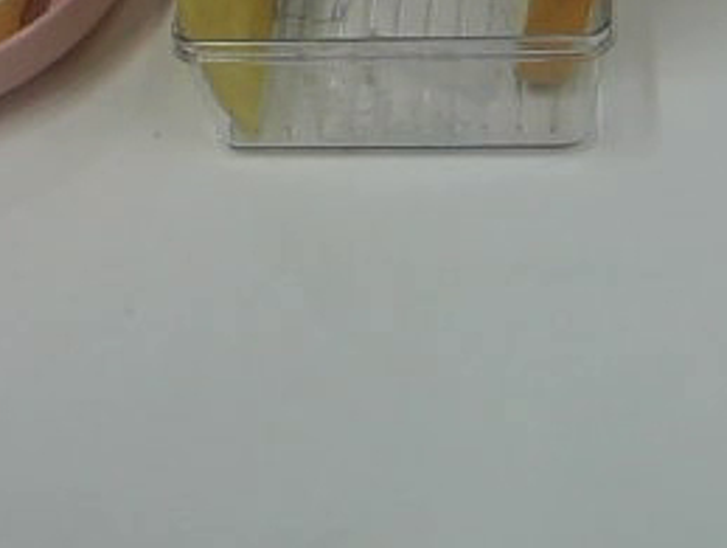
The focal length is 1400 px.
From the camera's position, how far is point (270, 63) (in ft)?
1.403

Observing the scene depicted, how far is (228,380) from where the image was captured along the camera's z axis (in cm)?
40.3

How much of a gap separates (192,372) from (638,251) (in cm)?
13.7

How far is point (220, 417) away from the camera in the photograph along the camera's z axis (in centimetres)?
39.5

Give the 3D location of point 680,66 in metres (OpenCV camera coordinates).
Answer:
(0.104, -0.068, 0.465)

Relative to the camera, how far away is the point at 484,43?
416 millimetres

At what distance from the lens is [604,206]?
0.430 metres

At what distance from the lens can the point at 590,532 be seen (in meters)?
0.361

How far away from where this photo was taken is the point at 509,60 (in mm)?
420

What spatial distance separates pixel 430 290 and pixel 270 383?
0.183ft

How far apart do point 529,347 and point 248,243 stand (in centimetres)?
9.5

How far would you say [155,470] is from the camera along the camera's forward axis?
1.265 ft

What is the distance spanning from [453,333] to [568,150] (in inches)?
3.12

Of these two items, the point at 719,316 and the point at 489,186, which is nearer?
the point at 719,316

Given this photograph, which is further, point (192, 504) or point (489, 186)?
point (489, 186)

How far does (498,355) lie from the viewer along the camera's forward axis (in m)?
0.399

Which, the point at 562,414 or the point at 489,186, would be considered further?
the point at 489,186

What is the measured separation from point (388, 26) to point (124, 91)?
9.3cm

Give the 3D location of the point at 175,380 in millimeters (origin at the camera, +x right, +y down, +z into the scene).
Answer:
(-54, 31, 405)

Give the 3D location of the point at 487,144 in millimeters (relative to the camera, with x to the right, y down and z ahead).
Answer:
(39, -41, 449)

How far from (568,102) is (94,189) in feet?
0.503
